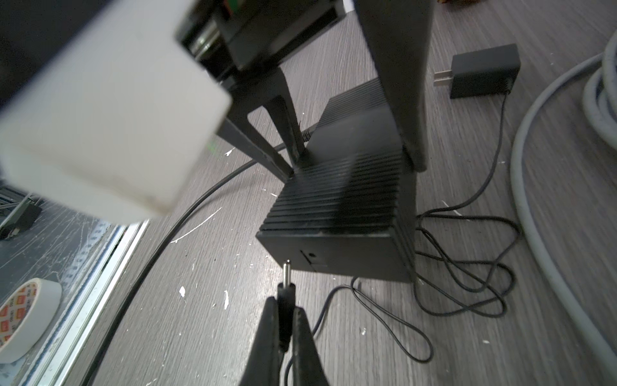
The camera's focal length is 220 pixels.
Give me the width of the plug, please. Give it in centimeters.
Answer: 4
